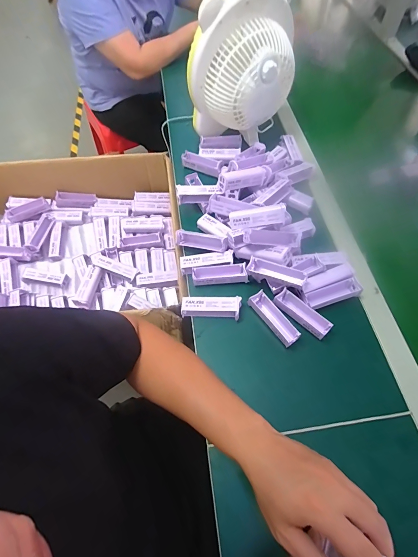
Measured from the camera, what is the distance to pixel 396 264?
4.496ft

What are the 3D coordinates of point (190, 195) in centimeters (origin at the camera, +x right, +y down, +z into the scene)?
(-3.8, -17.0, 61.1)

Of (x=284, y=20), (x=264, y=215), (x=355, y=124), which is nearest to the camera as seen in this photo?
(x=264, y=215)

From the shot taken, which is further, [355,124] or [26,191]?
[355,124]

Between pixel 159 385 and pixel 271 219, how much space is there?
1.097 ft

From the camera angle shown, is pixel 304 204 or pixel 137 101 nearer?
pixel 304 204

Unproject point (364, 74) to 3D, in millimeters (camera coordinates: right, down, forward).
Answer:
(629, -825, 1209)

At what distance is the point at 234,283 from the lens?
0.548 metres

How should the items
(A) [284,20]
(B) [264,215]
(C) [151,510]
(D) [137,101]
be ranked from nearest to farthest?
(C) [151,510] → (B) [264,215] → (A) [284,20] → (D) [137,101]

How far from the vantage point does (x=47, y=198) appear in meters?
0.796

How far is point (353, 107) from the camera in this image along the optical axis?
1275 mm

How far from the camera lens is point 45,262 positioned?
74.0 centimetres

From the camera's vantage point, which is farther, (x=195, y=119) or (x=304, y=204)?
(x=195, y=119)

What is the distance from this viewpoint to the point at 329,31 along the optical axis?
128.9 centimetres

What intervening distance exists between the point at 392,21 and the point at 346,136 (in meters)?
0.405

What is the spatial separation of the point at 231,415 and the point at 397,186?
4.513ft

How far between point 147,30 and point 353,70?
842 millimetres

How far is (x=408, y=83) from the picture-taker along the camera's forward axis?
93.8 centimetres

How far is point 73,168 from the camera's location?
731 mm

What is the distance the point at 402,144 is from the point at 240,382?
1.274m

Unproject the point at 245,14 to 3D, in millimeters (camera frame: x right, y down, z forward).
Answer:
(69, -494, 561)

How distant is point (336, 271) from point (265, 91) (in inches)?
15.66

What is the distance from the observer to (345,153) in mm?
1347
